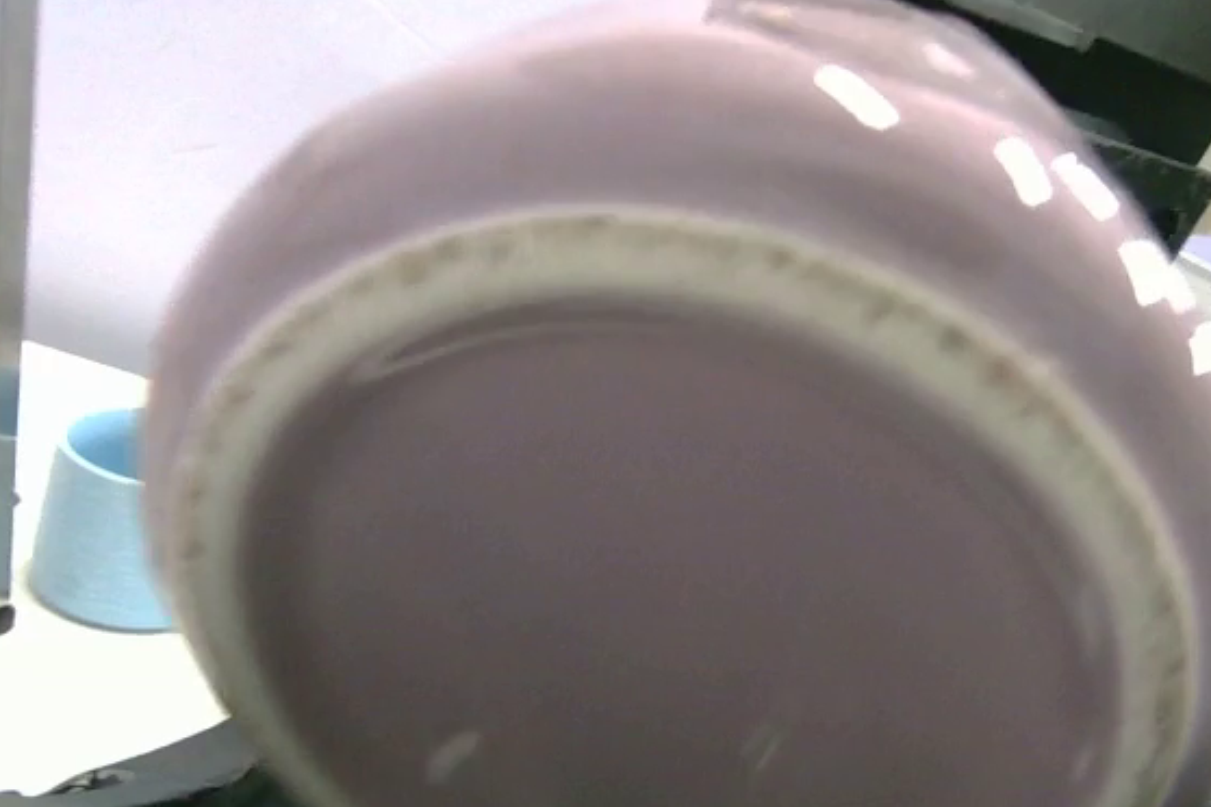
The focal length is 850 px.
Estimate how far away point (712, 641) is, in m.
0.061
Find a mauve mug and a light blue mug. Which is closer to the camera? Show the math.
Mauve mug: pixel (715, 495), depth ≈ 5.6 cm
Light blue mug: pixel (92, 567), depth ≈ 41.6 cm
Comparison: 5.6 < 41.6
Answer: mauve mug
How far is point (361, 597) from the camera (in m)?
0.061
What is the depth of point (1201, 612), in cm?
5.5
